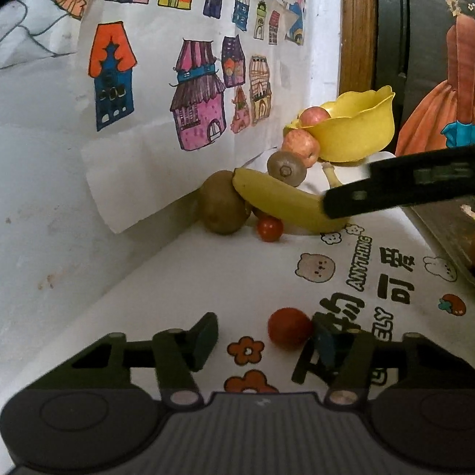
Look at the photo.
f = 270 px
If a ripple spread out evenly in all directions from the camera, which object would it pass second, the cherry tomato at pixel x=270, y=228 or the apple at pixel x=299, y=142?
the apple
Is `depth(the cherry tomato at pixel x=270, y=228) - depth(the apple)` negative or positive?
negative
